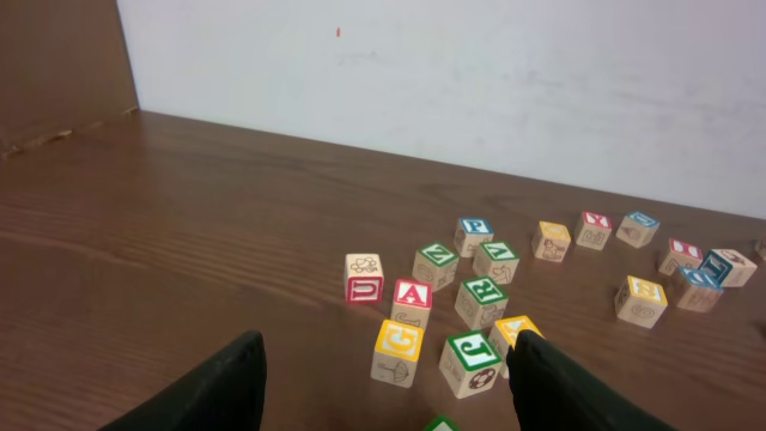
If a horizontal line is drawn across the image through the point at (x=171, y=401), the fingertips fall above it.
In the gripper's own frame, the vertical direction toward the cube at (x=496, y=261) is down.
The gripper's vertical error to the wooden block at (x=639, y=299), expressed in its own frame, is 14.3 centimeters down.
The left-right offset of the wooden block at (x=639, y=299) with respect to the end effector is 22.3 centimeters right.
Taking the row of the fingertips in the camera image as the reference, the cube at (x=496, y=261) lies above it.
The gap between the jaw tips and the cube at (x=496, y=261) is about 28.2 centimeters.
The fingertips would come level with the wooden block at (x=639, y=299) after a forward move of 20.1 centimeters.
